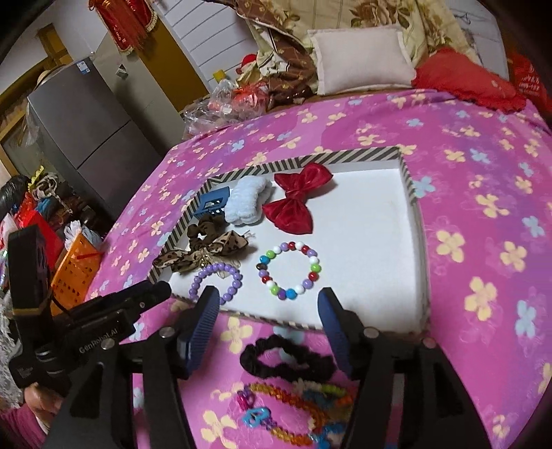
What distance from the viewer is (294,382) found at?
135mm

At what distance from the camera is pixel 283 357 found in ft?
0.54

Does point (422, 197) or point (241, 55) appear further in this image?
point (241, 55)

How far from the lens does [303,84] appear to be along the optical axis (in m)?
0.66

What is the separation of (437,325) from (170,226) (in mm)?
461

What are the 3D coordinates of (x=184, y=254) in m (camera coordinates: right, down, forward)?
(-0.113, 0.025, 0.275)

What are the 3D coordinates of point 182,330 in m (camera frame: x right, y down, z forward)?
(-0.036, 0.040, 0.079)

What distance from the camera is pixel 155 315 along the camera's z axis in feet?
0.88

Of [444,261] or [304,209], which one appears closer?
[444,261]

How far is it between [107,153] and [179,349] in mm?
1449

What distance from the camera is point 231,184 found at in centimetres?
37.3

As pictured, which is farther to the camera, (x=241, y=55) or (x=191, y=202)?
(x=241, y=55)

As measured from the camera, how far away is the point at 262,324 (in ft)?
0.64

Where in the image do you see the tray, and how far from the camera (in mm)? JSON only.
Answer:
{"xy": [411, 193], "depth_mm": 177}

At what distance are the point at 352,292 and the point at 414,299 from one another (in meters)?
0.06

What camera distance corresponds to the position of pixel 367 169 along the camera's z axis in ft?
0.85

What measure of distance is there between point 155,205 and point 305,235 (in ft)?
1.59

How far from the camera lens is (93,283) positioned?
1.504 ft
